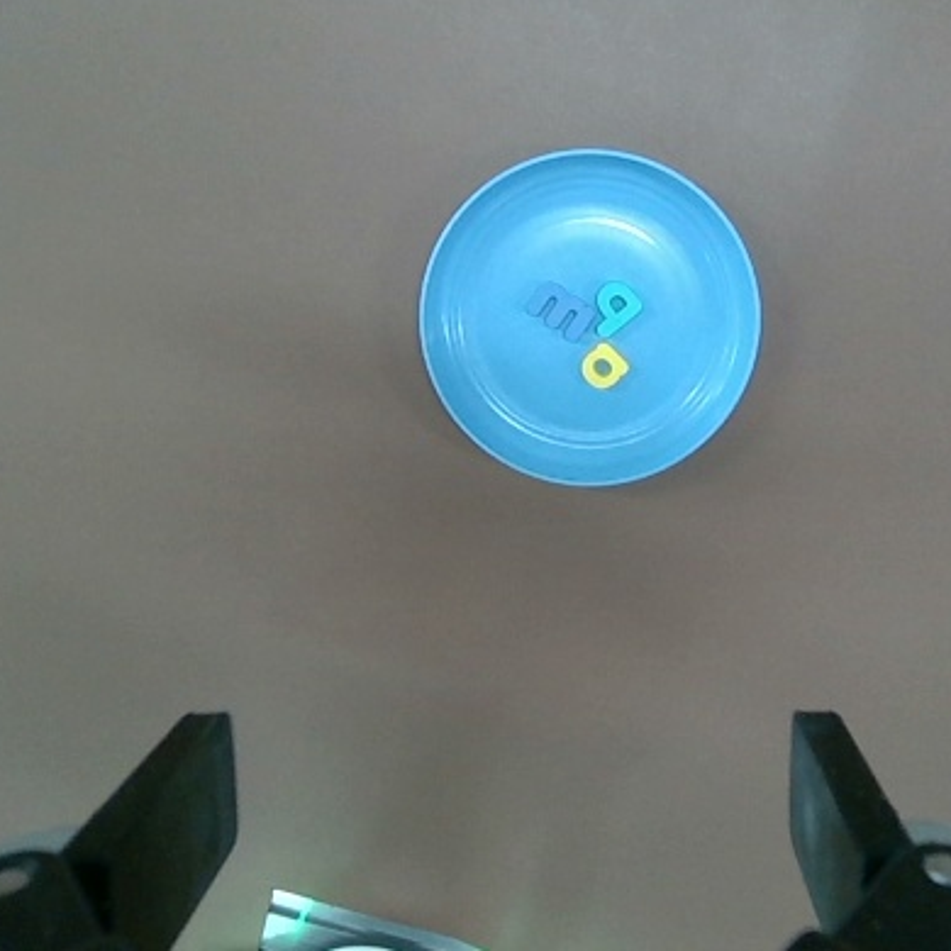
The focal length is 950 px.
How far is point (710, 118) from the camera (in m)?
0.548
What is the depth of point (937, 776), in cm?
63.6
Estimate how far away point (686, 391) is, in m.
0.569
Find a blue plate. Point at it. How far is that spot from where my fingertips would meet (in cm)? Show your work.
Where the fingertips would meet: pixel (516, 733), depth ~ 16.4 cm
Blue plate: pixel (593, 315), depth ~ 56.3 cm
Forward = object depth - fingertip depth = 56.3 - 16.4 = 39.9 cm
Right of the fingertips ~ 2.1 cm
Down from the fingertips ~ -9.8 cm
Total distance = sqrt(forward**2 + right**2 + down**2) = sqrt(39.9**2 + 2.1**2 + (-9.8)**2) = 41.1 cm
